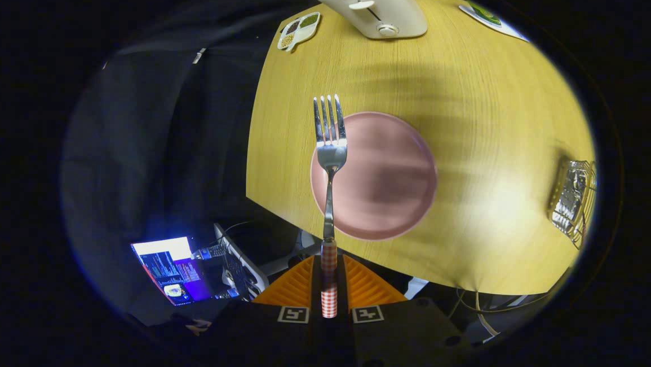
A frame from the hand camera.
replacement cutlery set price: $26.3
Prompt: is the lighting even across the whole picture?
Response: no, the table is brightly lit with a glare patch on the right, while the left side and edges are very dark.

Prompt: Quick one: depth of the pink plate @ (x=382, y=178)?
Response: 27 cm

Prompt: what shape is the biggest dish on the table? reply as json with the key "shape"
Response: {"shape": "round"}

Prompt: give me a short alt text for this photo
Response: gripper holding a fork over a pink plate

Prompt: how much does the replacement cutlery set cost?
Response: the replacement cutlery set costs $26.3.

